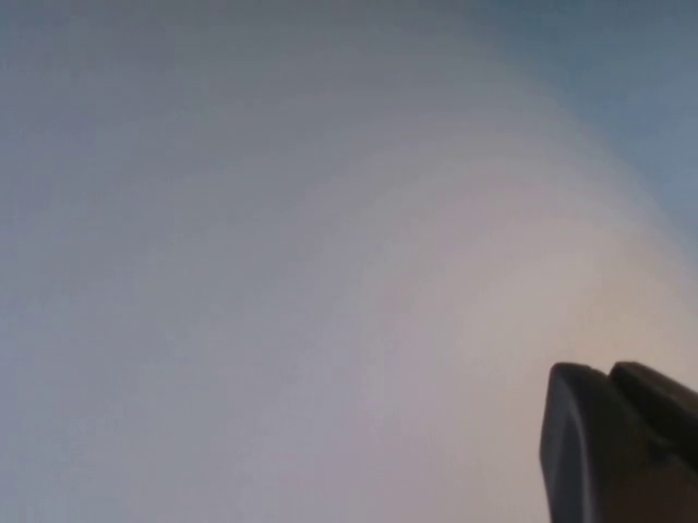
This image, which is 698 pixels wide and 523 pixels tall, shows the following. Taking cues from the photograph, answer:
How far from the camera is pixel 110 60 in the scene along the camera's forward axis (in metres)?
0.372

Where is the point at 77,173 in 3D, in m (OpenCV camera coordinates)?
(-0.140, -0.051, 0.349)

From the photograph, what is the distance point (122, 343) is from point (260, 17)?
0.718 feet

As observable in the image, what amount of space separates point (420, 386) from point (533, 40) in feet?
0.892

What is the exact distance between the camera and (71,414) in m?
0.318

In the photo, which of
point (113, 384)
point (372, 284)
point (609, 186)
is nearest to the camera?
point (113, 384)

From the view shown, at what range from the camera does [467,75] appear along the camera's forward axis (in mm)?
452

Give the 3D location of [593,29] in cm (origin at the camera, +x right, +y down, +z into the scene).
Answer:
(18.8, -18.2, 50.1)

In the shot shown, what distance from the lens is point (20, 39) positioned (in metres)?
0.359

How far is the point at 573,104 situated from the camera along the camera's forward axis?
0.475 meters

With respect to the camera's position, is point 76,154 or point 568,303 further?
point 568,303

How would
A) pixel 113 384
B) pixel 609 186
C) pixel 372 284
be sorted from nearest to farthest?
1. pixel 113 384
2. pixel 372 284
3. pixel 609 186

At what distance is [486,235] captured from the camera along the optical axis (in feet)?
1.380

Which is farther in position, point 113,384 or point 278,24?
point 278,24

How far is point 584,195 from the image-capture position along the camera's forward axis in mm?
456

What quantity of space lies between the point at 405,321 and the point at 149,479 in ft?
0.529

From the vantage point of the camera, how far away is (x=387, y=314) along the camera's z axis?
0.383 m

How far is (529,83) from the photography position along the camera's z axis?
0.468 m

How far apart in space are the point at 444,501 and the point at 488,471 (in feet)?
0.106

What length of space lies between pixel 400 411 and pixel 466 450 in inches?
1.77

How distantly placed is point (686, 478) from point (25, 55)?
0.379m

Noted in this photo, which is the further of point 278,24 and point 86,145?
point 278,24

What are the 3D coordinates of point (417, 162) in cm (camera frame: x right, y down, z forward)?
(4.6, -6.9, 41.9)
